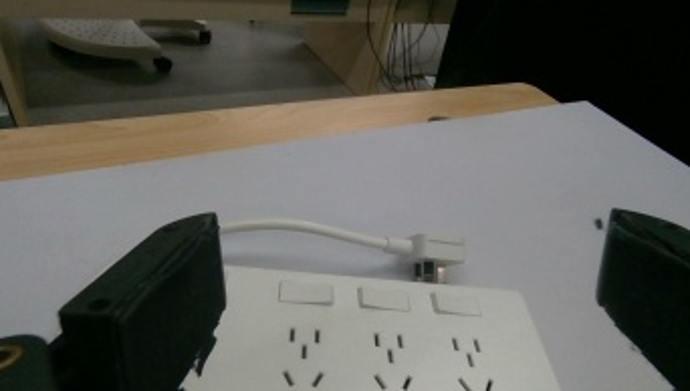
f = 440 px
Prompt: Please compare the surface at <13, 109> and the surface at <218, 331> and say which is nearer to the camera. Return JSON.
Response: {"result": "surface at <218, 331>"}

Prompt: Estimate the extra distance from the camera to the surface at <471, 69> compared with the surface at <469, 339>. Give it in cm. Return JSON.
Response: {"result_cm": 118.4}

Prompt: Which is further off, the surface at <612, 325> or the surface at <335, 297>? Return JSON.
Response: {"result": "surface at <612, 325>"}

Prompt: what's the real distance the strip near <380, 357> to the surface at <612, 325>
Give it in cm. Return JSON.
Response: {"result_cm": 18.9}

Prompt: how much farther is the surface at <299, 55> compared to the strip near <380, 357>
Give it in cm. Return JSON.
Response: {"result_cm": 185.6}

